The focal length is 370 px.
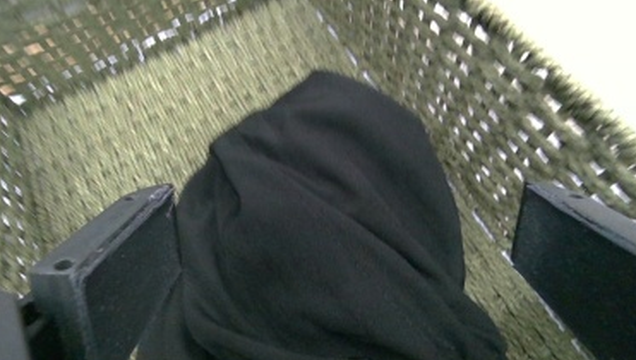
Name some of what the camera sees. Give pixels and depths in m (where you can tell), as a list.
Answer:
- black garment [330, 228]
- basket wall [422, 40]: 0.193 m

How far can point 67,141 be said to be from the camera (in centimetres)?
26.9

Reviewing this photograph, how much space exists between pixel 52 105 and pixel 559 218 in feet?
1.10

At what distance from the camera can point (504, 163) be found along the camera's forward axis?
0.18 m

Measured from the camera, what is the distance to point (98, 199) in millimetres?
249

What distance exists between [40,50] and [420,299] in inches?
11.54

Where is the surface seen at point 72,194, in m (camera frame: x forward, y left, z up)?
(0.252, 0.171, -0.010)

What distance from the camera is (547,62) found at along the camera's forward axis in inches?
5.22

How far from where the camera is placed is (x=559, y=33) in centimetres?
27.4

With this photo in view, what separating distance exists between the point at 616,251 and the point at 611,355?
0.02 metres

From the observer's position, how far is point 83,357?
60 mm

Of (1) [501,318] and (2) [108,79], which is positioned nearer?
(1) [501,318]

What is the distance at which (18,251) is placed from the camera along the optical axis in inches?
8.23

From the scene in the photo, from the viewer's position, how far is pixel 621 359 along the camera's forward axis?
0.07 m

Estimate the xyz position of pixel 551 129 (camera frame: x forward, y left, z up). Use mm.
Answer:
(145, -90, 19)

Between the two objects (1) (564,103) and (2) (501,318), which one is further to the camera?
(2) (501,318)

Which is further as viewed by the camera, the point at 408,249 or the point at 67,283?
the point at 408,249

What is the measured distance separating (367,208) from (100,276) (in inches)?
3.49
